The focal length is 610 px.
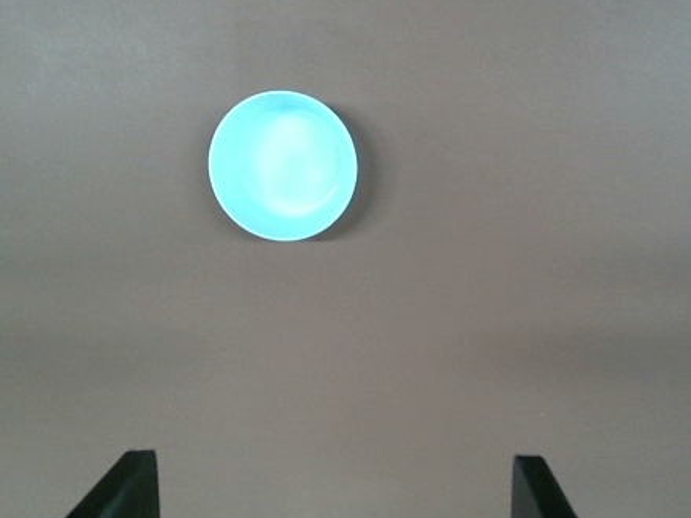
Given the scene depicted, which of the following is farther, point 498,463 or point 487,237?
point 498,463

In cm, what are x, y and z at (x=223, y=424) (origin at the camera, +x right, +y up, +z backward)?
(-11.6, -15.9, -59.3)

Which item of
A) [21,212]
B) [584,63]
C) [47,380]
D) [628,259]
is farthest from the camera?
[47,380]

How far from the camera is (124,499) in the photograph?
134mm

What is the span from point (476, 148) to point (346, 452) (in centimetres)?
31.1

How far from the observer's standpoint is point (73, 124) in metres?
0.541

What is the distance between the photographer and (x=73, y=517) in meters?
0.123

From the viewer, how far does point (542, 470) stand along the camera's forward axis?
5.32 inches

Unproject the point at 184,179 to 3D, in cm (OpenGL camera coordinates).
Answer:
(-14.1, 7.0, -54.2)

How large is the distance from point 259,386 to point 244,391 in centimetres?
1.6

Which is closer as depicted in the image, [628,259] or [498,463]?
[628,259]

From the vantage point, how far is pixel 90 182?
0.551 meters

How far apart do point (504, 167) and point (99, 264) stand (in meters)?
0.374

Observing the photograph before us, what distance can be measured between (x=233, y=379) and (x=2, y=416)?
235 millimetres

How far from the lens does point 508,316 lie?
54.2cm

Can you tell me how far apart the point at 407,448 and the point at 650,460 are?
231mm

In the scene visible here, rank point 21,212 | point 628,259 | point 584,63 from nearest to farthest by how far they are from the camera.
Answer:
point 584,63
point 628,259
point 21,212

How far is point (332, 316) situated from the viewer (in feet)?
1.830

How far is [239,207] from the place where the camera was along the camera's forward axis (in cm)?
51.4

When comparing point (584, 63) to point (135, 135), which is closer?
point (584, 63)

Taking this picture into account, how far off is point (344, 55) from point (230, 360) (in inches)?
11.58

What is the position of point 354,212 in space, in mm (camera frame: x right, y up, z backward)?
(8, 41, -534)

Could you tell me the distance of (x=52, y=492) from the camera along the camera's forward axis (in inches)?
24.74
